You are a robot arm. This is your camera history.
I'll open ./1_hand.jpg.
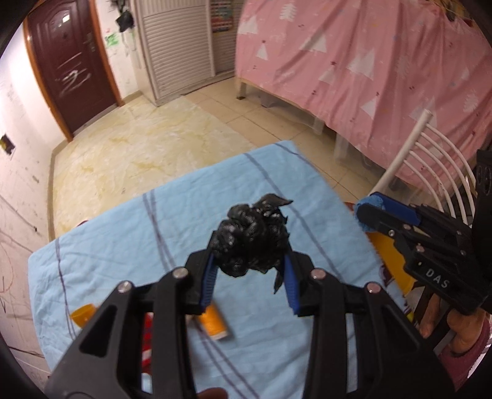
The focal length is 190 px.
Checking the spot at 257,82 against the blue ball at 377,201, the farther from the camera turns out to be the spot at 257,82.
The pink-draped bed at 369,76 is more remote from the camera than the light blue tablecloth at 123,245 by 62 cm.
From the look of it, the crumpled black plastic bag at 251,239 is 9 cm from the camera.
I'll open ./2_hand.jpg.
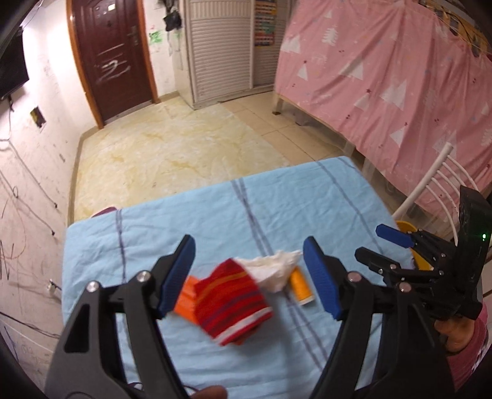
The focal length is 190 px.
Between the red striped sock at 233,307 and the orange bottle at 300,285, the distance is 9 cm.
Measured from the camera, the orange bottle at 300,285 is 20 cm away.
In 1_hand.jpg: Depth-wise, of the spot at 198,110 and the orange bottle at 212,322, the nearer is the orange bottle at 212,322.
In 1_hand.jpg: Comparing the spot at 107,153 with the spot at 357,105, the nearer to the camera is the spot at 357,105.
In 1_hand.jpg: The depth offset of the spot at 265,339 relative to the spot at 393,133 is -73 cm.
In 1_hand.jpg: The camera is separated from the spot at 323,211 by 24 cm.
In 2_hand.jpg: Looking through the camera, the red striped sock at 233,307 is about 15 cm away.
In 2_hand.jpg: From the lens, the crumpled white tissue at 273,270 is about 19 cm away.
